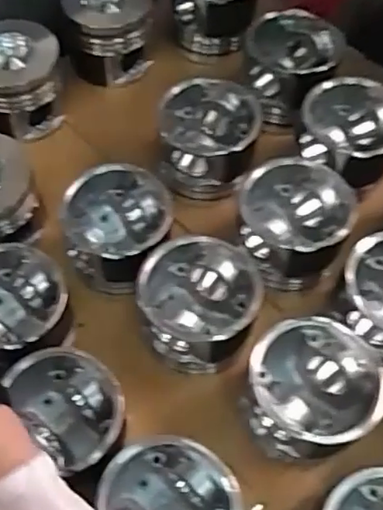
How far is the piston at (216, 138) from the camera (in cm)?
68.6
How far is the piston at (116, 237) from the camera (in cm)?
62.8
